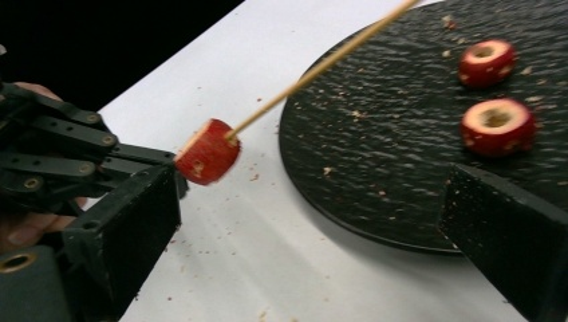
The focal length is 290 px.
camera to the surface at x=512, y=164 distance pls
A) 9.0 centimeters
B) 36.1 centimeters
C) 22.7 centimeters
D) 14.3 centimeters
D)

